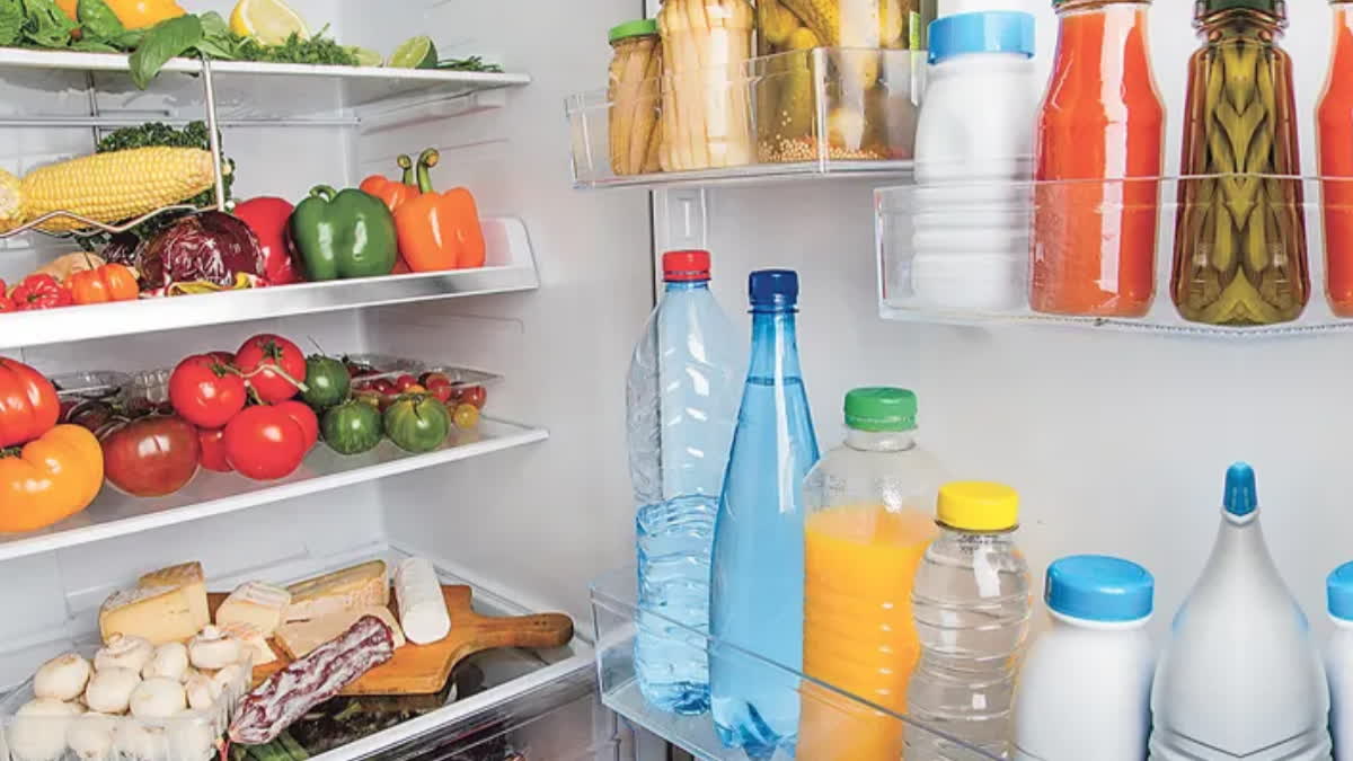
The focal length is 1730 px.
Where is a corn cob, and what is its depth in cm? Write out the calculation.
Pixel: (115, 184)
Edges: (23, 201), (211, 168)
Size in pixels = √((211 - 23)² + (201 - 168)²) = 191 px
Real size ≈ 14.9 cm
Distance = focal length · real size / size in pixels = 1730 · 14.9 / 191 = 135.0 cm
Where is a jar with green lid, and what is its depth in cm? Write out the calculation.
Pixel: (635, 98)
Edges: (634, 174), (636, 20)
Size in pixels = √((636 - 634)² + (174 - 20)²) = 154 px
Real size ≈ 10.4 cm
Distance = focal length · real size / size in pixels = 1730 · 10.4 / 154 = 116.8 cm
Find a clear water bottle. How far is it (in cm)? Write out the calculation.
Pixel: (763, 533)
Edges: (751, 753), (779, 270)
Size in pixels = √((779 - 751)² + (753 - 270)²) = 484 px
Real size ≈ 32.0 cm
Distance = focal length · real size / size in pixels = 1730 · 32.0 / 484 = 114.4 cm
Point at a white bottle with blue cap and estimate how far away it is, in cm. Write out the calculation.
Pixel: (974, 162)
Edges: (966, 309), (985, 11)
Size in pixels = √((985 - 966)² + (309 - 11)²) = 299 px
Real size ≈ 17.2 cm
Distance = focal length · real size / size in pixels = 1730 · 17.2 / 299 = 99.5 cm
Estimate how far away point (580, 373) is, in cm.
153.9
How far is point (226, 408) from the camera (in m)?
1.424
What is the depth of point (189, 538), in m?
1.707
